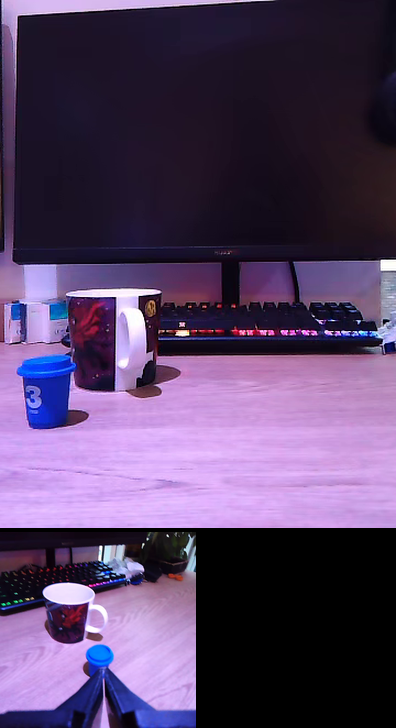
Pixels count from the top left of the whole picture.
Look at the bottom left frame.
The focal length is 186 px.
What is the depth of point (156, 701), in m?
0.240
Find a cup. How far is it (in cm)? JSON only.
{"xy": [70, 614], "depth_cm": 28.1}
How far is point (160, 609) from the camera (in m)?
0.455
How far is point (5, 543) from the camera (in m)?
0.361
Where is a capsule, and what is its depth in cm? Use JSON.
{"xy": [100, 656], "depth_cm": 24.1}
